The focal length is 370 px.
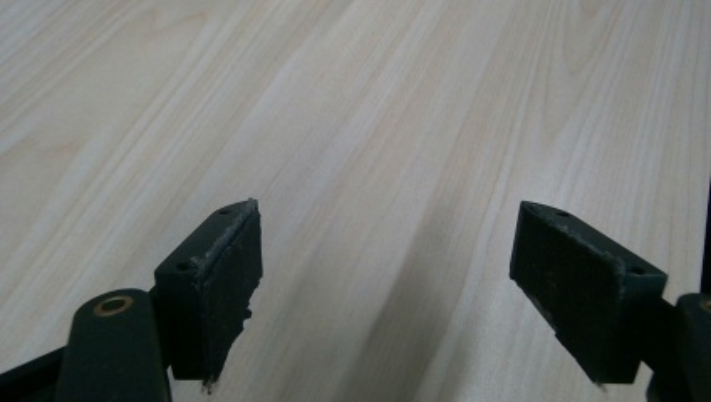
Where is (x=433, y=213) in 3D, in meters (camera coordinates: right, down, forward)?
(0.030, 0.005, 0.142)

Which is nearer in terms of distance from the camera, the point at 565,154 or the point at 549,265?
the point at 549,265

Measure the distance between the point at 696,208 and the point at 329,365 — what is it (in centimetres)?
16.2

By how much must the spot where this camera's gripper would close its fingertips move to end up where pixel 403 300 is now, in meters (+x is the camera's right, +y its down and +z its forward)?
(0.007, 0.028, 0.016)

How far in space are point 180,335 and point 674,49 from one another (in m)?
0.248

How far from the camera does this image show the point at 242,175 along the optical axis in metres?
0.142

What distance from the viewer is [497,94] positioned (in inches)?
6.49

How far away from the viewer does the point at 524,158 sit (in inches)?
6.05

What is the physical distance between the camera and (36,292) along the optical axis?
0.401 feet

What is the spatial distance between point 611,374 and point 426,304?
67 mm

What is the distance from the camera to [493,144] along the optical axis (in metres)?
0.155

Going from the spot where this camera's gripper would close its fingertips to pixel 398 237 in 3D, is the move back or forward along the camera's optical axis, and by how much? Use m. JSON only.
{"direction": "forward", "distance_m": 0.024}

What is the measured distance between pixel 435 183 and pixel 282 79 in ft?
0.263

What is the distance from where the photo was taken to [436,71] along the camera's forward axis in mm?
167

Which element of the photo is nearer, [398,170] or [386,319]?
[386,319]

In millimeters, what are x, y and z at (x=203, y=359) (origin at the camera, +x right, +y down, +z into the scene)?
(-29, 30, 68)

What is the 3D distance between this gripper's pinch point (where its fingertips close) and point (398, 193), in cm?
3.3

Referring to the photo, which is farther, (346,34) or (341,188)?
(346,34)

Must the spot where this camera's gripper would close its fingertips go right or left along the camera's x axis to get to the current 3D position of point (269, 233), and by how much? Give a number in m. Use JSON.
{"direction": "left", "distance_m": 0.042}

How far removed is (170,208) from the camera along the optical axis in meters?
0.136

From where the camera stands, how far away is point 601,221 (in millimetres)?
145

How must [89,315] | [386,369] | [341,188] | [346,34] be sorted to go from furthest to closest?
[346,34]
[341,188]
[386,369]
[89,315]

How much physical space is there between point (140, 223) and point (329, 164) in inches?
2.90

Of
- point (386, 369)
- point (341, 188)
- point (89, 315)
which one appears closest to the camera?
point (89, 315)

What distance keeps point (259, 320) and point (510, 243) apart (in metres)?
0.097

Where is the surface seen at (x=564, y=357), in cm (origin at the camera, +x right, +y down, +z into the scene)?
(7.3, 5.5, 12.6)

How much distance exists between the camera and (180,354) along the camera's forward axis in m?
0.068
